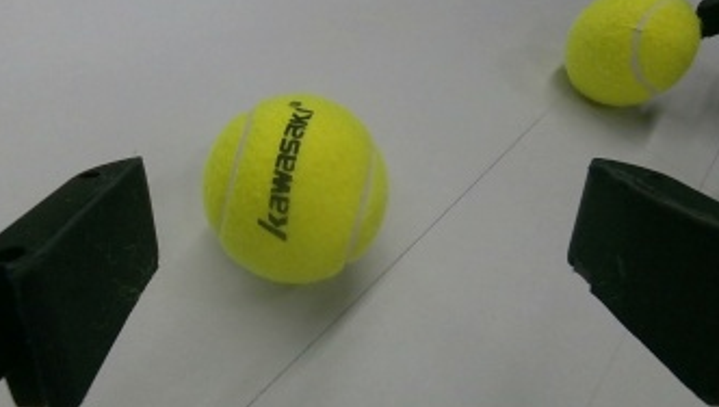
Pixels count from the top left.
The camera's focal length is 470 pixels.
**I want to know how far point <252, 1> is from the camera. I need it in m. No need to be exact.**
0.29m

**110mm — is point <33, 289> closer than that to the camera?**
Yep

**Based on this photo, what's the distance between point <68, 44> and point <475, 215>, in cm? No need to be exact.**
22cm

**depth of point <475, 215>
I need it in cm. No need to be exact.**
22cm

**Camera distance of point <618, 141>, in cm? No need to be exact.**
29cm

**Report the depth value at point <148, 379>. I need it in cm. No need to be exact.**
15cm

